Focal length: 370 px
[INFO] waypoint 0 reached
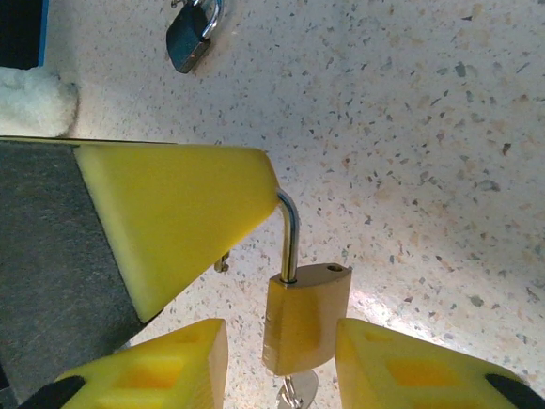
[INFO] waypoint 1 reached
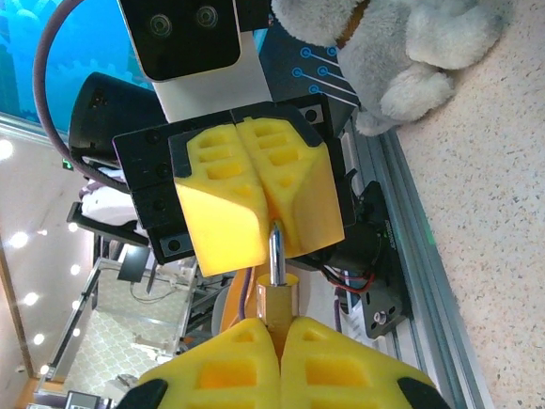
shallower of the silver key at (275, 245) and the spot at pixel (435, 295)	The silver key at (275, 245)
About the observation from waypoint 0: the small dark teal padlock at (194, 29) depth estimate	20.6 centimetres
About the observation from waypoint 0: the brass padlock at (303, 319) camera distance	9.3 centimetres
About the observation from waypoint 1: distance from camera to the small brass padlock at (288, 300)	8.8 centimetres
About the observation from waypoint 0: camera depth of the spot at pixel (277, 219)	17.9 centimetres
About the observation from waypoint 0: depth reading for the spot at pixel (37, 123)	36.7 centimetres
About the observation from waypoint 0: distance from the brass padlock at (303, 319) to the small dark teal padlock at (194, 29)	17.9 centimetres
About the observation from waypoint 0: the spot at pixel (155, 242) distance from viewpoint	6.9 centimetres
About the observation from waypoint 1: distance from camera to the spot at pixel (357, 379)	7.1 centimetres
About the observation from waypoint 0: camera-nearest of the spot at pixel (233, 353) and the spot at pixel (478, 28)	The spot at pixel (478, 28)
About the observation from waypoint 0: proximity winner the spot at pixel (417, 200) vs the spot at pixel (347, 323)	The spot at pixel (347, 323)
